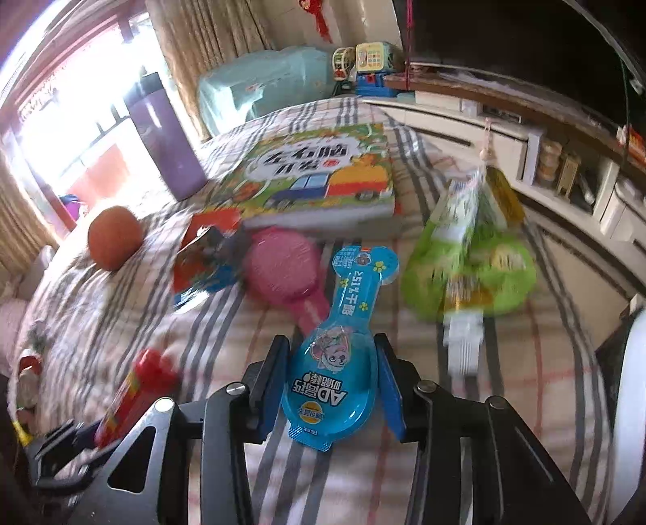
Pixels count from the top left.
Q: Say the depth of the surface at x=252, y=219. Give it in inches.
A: 6.6
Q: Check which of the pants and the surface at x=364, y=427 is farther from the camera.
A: not in the image
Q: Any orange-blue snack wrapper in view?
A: yep
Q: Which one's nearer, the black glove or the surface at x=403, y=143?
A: black glove not visible
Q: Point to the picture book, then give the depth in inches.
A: x=318, y=177, 7.3 inches
